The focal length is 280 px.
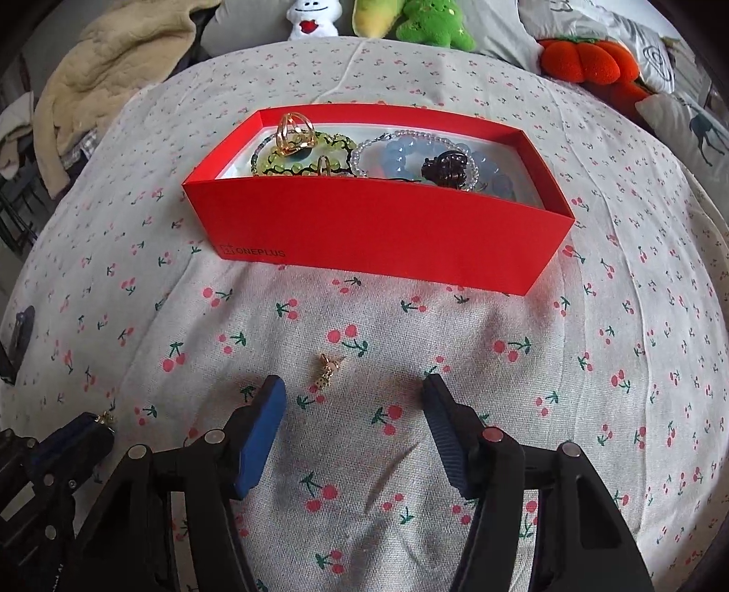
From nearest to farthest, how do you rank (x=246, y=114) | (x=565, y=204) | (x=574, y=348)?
(x=565, y=204), (x=574, y=348), (x=246, y=114)

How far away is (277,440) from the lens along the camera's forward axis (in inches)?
4.02

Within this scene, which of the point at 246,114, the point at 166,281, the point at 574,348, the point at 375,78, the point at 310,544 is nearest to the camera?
the point at 310,544

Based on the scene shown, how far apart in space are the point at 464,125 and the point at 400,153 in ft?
0.180

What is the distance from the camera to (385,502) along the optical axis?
87mm

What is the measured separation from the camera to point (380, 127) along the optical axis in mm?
158

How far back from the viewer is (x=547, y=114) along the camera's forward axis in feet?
0.847

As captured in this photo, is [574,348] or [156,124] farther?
[156,124]

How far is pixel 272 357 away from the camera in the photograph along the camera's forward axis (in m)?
0.123

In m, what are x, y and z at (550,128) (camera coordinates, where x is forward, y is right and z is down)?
(0.253, 0.236, -0.215)

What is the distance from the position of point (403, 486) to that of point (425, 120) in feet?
0.645

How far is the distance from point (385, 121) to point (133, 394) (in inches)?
8.63

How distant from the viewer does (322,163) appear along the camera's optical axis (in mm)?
137

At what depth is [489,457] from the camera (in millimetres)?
65

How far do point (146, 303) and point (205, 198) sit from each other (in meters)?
0.078

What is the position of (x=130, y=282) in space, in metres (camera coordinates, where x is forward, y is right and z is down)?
(0.143, -0.159, -0.012)

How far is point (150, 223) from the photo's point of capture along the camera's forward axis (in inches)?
6.55

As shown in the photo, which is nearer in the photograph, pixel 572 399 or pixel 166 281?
pixel 572 399

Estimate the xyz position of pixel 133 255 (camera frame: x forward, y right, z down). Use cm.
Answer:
(15.3, -16.7, -3.1)

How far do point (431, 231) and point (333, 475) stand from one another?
10.7 cm

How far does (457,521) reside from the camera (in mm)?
79

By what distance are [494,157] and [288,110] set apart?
5.37 inches

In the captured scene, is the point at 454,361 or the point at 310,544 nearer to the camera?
the point at 310,544
